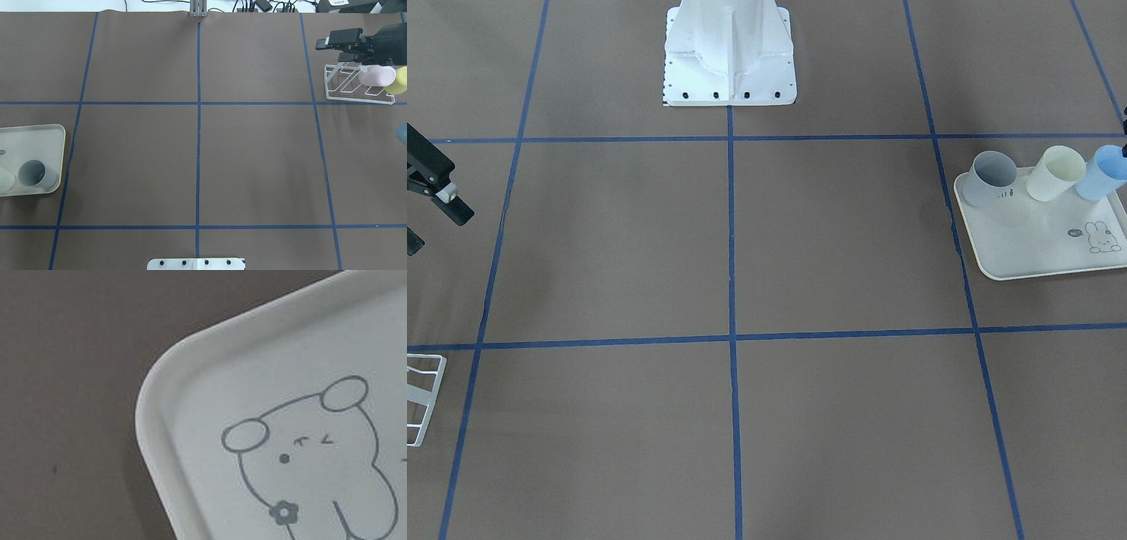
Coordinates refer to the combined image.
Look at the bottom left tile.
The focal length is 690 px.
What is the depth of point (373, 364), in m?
0.268
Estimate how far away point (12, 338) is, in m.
0.276
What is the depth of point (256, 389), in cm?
26.7
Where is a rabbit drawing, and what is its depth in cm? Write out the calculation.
Pixel: (312, 469)
Edge pixels: (262, 503), (379, 452)
Size in pixels = sqrt((379 - 262)^2 + (503 - 452)^2) = 128 px
Real size ≈ 4.9 cm
Depth = focal length * real size / size in pixels = 690 * 4.9 / 128 = 26.4 cm
